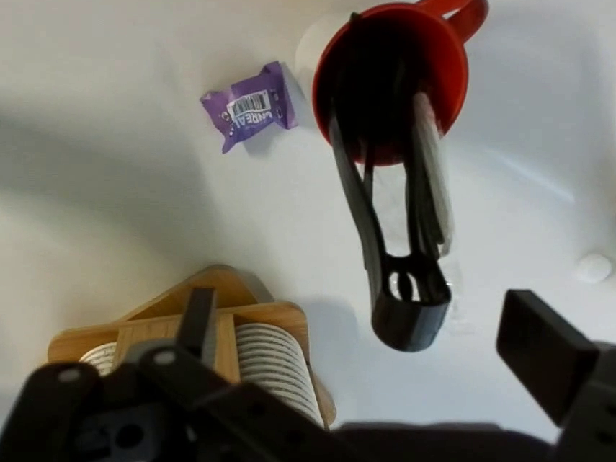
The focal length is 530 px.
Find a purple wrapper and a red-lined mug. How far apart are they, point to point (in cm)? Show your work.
Purple wrapper: at (251, 104), depth ≈ 37.5 cm
Red-lined mug: at (441, 32), depth ≈ 28.5 cm
Gap in the image plane ≈ 10.4 cm
Depth gap = 37.5 − 28.5 = 9.0 cm
Distance = √(gap in the image plane² + depth gap²) = √(10.4² + 9.0²) = 13.8 cm
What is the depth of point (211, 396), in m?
0.095
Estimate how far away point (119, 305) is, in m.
0.467
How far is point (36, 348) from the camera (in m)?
0.479
